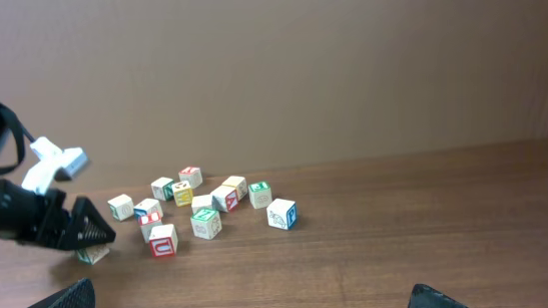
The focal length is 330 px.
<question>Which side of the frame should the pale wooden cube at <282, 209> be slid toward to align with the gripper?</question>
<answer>Left</answer>
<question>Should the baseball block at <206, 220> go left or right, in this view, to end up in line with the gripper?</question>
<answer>Right</answer>
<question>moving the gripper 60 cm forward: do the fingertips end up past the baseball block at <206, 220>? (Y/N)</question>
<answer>Y</answer>
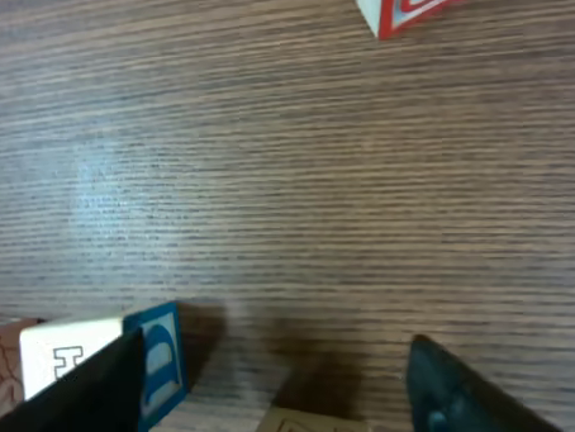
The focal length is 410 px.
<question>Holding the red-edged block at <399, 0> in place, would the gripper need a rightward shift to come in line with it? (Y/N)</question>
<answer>Y</answer>
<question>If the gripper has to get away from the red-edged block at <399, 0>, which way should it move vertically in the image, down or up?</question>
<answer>Down</answer>
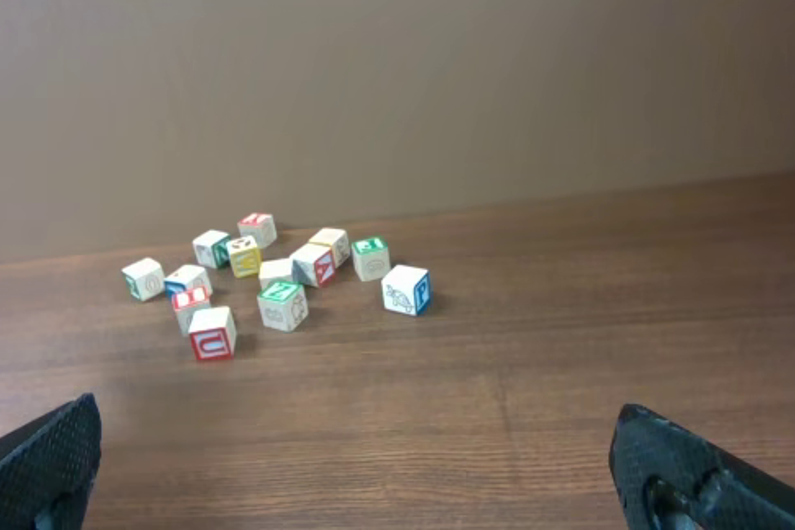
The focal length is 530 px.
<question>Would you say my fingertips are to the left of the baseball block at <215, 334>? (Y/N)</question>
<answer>N</answer>
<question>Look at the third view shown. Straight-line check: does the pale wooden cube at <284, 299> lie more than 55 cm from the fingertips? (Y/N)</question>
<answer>N</answer>
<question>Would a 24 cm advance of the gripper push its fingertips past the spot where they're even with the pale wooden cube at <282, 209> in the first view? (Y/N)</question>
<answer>N</answer>
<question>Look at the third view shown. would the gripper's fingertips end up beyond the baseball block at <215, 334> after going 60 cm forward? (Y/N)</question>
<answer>Y</answer>
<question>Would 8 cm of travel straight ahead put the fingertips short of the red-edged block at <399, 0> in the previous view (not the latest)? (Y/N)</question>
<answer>N</answer>
